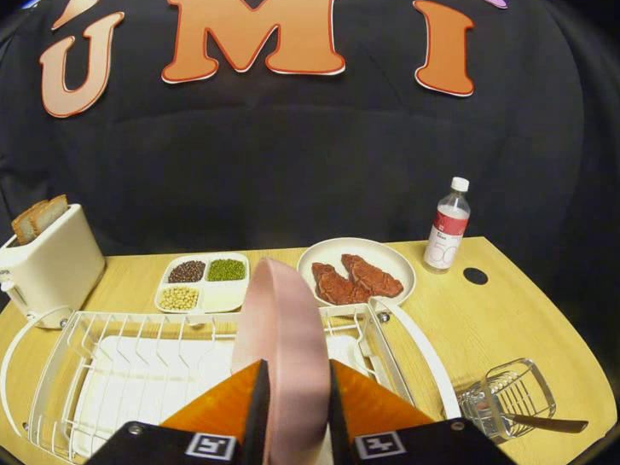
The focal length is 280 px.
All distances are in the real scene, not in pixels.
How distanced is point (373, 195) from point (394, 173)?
0.073m

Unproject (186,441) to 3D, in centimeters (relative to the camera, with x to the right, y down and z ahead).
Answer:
(-3.6, 7.1, 5.4)

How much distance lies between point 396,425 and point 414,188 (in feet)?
1.917

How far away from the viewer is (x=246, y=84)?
17.33 inches

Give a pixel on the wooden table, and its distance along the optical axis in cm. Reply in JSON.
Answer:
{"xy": [509, 325], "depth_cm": 33.2}

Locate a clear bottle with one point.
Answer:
(448,228)

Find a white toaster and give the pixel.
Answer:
[48, 265]

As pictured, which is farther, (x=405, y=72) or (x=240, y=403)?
(x=405, y=72)

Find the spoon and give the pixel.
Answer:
(547, 423)

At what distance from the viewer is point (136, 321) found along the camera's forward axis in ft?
0.867

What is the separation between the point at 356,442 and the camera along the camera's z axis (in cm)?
5.9

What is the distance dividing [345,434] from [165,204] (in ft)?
1.981

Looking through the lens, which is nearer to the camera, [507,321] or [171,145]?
[507,321]

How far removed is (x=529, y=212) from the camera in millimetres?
643

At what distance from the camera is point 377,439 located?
2.33 inches

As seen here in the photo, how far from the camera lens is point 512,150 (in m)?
0.544

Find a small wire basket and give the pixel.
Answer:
(513, 398)

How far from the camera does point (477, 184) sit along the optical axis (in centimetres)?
59.3

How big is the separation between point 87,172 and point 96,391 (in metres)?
0.541

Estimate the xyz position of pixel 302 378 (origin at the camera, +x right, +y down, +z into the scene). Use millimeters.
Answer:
(-2, 69, 101)

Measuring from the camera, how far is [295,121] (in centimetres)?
49.2

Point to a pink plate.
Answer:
(286, 334)

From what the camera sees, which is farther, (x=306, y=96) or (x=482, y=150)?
(x=482, y=150)
